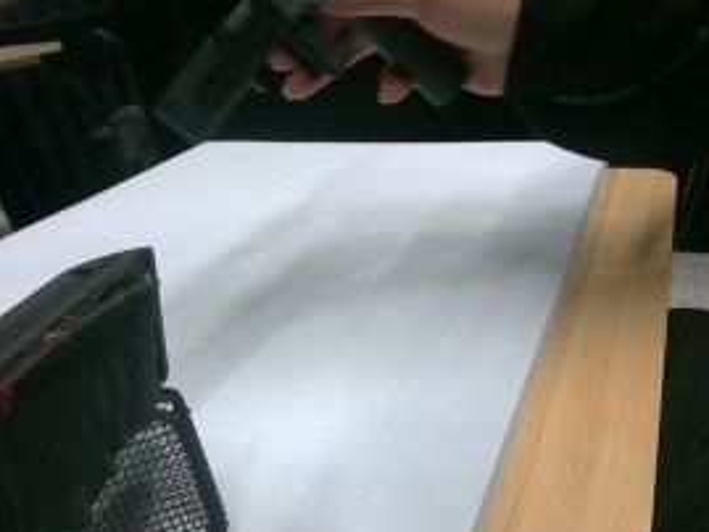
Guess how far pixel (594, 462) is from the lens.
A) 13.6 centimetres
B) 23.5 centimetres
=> B) 23.5 centimetres
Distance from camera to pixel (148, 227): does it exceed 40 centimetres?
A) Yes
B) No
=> A) Yes
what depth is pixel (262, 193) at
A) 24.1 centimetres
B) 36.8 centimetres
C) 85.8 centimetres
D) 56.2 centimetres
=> D) 56.2 centimetres
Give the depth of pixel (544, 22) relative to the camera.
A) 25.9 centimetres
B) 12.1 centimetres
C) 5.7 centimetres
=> A) 25.9 centimetres
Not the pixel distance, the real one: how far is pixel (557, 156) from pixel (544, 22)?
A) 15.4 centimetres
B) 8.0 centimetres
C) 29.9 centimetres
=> C) 29.9 centimetres
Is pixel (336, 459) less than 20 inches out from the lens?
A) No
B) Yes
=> B) Yes
